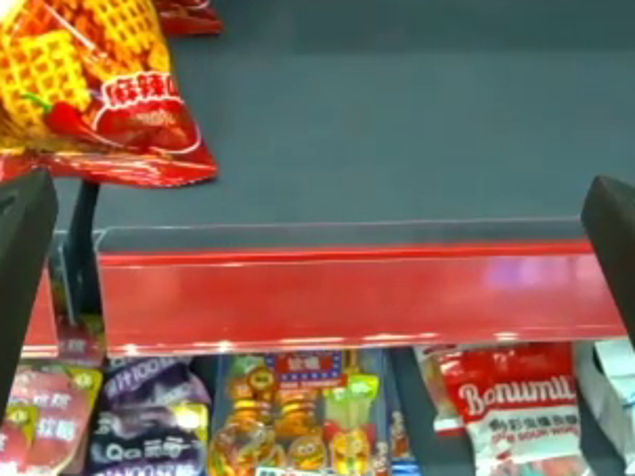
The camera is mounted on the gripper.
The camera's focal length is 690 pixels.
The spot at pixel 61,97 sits 24.0 cm from the camera.
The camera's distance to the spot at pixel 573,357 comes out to 70.9 cm.
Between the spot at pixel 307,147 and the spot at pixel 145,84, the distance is 7.4 cm.
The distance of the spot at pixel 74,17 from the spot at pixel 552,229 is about 19.2 cm.
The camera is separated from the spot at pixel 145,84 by 25.3 cm.
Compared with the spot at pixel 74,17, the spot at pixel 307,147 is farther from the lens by 5.4 cm.
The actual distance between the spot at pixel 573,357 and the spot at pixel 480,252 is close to 50.5 cm.
